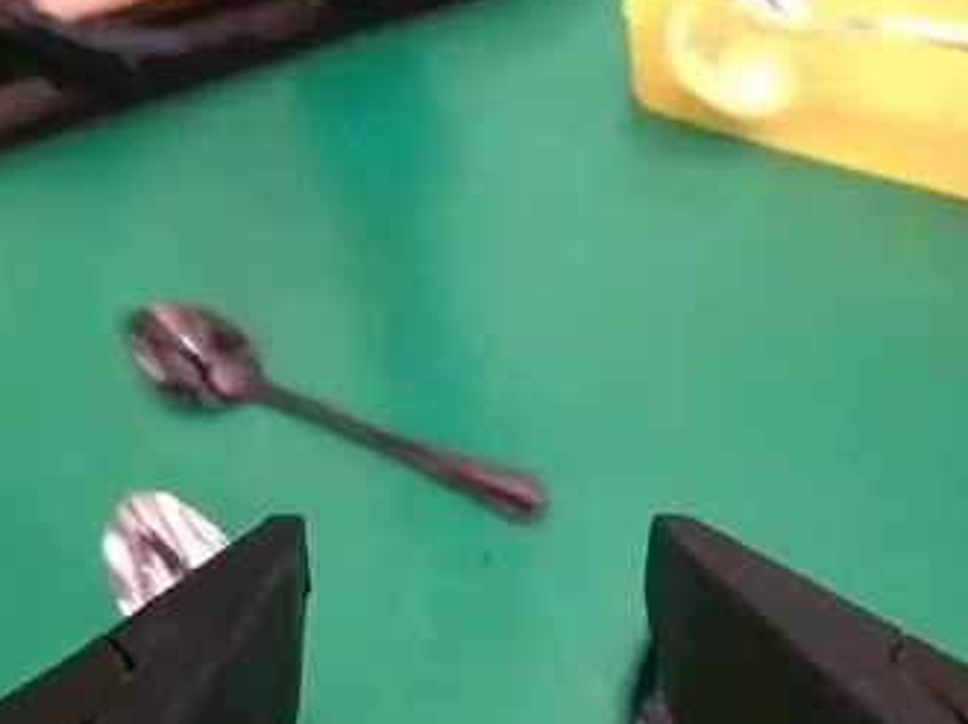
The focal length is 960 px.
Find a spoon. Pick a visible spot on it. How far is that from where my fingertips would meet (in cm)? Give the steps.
Where the fingertips would meet: at (469, 563), depth ≈ 10.9 cm
Spoon: at (195, 353), depth ≈ 35.7 cm
Ahead = object depth - fingertip depth = 35.7 - 10.9 = 24.8 cm
Right of the fingertips ≈ -7.9 cm
Down from the fingertips ≈ -3.7 cm
Straight-line distance = sqrt(ahead^2 + right^2 + down^2) = sqrt(24.8^2 + (-7.9)^2 + (-3.7)^2) = 26.3 cm
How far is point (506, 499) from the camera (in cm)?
32.6
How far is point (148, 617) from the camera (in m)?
0.076
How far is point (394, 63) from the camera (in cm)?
47.2
